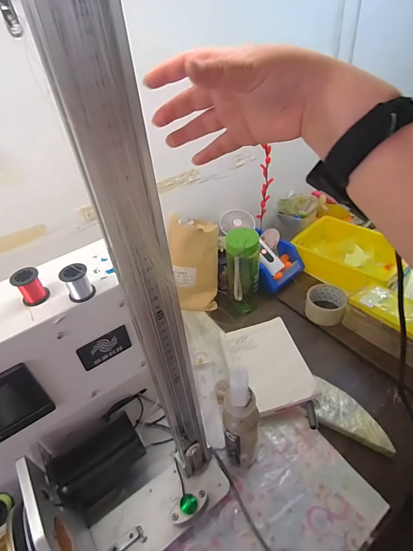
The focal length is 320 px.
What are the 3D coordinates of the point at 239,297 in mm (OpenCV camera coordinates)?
(71, 48, 706)

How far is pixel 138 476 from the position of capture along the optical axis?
501 mm

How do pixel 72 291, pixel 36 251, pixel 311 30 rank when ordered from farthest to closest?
pixel 311 30
pixel 36 251
pixel 72 291

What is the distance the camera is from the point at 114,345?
0.382 meters

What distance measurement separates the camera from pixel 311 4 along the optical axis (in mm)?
698

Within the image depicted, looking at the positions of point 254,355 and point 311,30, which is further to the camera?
point 311,30

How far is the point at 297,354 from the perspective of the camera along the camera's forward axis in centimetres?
62.2

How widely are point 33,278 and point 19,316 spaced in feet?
0.131

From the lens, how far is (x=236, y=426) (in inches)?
17.07

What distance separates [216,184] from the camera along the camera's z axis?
803 mm

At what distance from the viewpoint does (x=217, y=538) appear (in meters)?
0.446

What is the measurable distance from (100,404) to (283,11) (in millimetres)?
821

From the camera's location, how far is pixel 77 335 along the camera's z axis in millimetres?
343

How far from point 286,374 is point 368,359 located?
176 mm

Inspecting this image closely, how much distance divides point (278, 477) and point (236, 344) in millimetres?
246

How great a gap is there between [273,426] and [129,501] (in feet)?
0.848

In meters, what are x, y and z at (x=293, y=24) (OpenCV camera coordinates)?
(0.183, -0.528, 0.696)

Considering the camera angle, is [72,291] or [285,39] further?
[285,39]

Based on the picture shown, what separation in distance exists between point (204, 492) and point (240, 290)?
377 millimetres

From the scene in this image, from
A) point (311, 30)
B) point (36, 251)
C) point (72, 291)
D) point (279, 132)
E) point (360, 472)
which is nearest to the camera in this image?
point (279, 132)

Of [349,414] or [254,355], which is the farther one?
[254,355]

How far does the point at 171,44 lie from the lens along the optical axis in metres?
0.579

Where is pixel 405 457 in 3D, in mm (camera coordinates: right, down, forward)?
(302, 276, 492)
